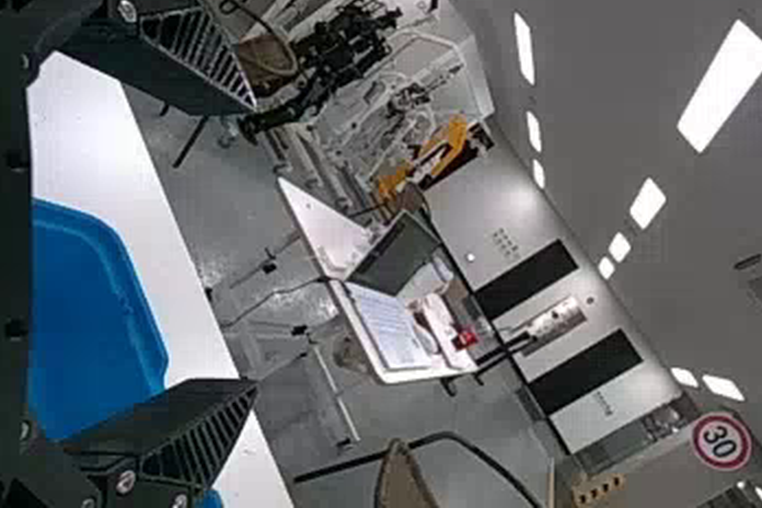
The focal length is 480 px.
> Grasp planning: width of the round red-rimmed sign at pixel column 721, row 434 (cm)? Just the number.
47.2
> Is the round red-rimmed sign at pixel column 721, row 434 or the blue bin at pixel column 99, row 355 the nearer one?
blue bin
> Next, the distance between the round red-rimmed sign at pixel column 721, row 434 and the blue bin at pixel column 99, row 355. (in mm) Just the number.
4910
